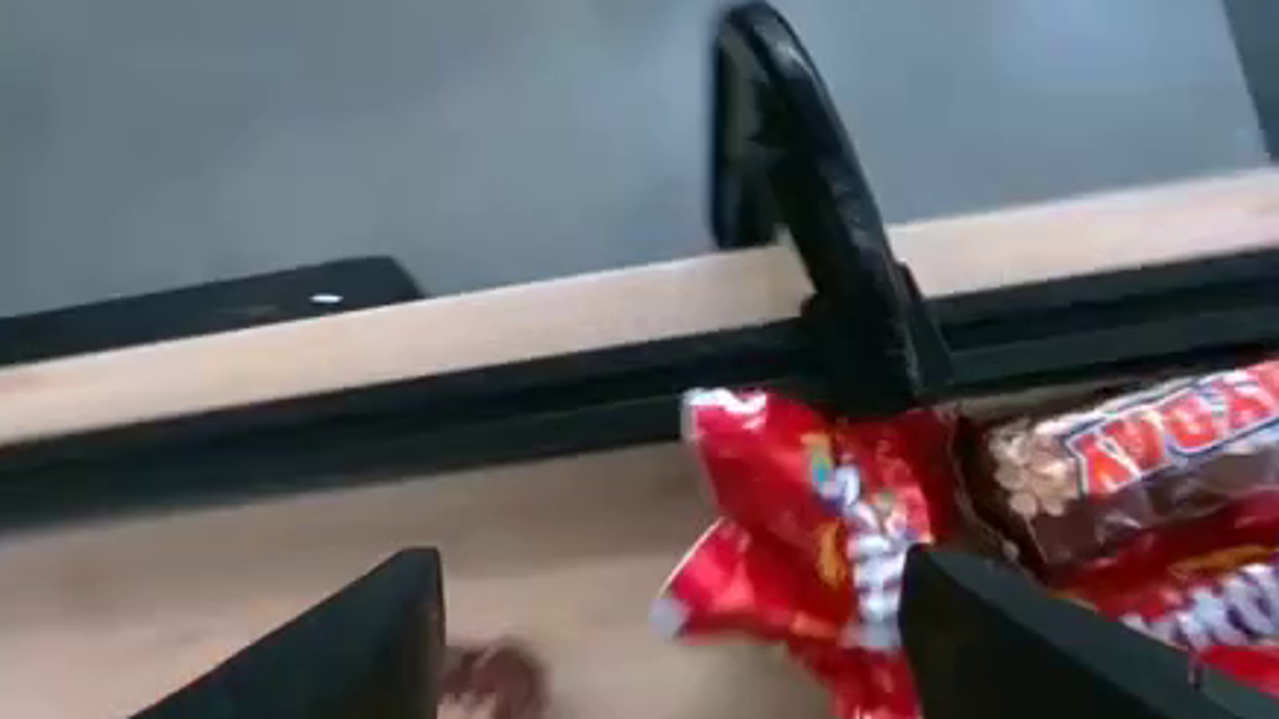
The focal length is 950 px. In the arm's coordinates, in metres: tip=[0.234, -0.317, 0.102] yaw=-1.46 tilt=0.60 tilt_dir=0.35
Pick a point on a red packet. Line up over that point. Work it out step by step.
Red packet: pixel (814, 556)
Spot straight below the gripper: (717, 605)
Error right in the image ≈ 0.019 m
Error up in the image ≈ 0.009 m
Image right, in the arm's axes = (cos(yaw), sin(yaw)) = (cos(-1.46), sin(-1.46)) = (0.111, -0.994)
Image up, in the arm's axes = (-sin(yaw), cos(yaw)) = (0.994, 0.111)
Move = error right × image right + error up × image up = 0.019 × (0.111, -0.994) + 0.009 × (0.994, 0.111) = (0.011, -0.018) m
New position = tip + move = (0.234, -0.317) + (0.011, -0.018) = (0.245, -0.335) m
Distance to move = √(0.011² + (-0.018)²) = 0.021 m
Lined up before the move (within 0.02 m)? 0.021 ≥ 0.02, so no
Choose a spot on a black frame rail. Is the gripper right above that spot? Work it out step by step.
Black frame rail: pixel (227, 453)
Spot straight below the gripper: (717, 605)
Error right in the image ≈ -0.115 m
Error up in the image ≈ 0.036 m
Image right, in the arm's axes = (cos(yaw), sin(yaw)) = (cos(-1.46), sin(-1.46)) = (0.111, -0.994)
Image up, in the arm's axes = (-sin(yaw), cos(yaw)) = (0.994, 0.111)
Move = error right × image right + error up × image up = -0.115 × (0.111, -0.994) + 0.036 × (0.994, 0.111) = (0.023, 0.118) m
New position = tip + move = (0.234, -0.317) + (0.023, 0.118) = (0.257, -0.199) m
Distance to move = √(0.023² + 0.118²) = 0.120 m
Lined up (within 0.02 m)? 0.120 ≥ 0.02, so no
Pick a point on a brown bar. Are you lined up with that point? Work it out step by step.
Brown bar: pixel (1195, 438)
Spot straight below the gripper: (717, 605)
Error right in the image ≈ 0.096 m
Error up in the image ≈ 0.032 m
Image right, in the arm's axes = (cos(yaw), sin(yaw)) = (cos(-1.46), sin(-1.46)) = (0.111, -0.994)
Image up, in the arm's axes = (-sin(yaw), cos(yaw)) = (0.994, 0.111)
Move = error right × image right + error up × image up = 0.096 × (0.111, -0.994) + 0.032 × (0.994, 0.111) = (0.042, -0.092) m
New position = tip + move = (0.234, -0.317) + (0.042, -0.092) = (0.276, -0.409) m
Distance to move = √(0.042² + (-0.092)²) = 0.101 m
Lined up (within 0.02 m)? 0.101 ≥ 0.02, so no
